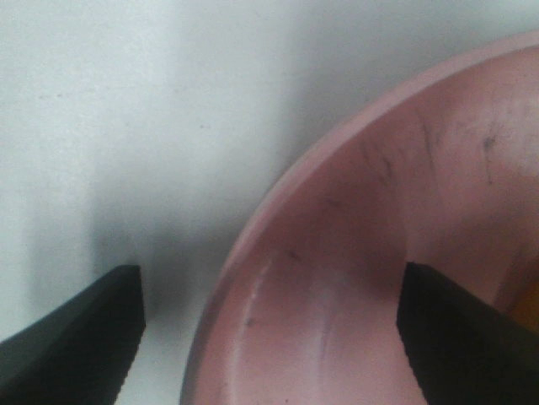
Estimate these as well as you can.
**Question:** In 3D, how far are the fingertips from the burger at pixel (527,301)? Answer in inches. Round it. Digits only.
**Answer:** 3

